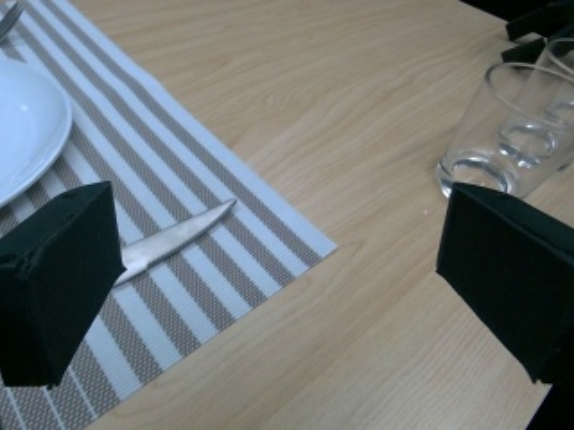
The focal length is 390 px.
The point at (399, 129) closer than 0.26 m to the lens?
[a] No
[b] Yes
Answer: [a]
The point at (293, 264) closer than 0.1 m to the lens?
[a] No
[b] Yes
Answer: [a]
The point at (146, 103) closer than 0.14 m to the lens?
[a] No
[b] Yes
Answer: [a]
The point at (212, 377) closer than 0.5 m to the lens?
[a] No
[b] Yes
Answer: [b]
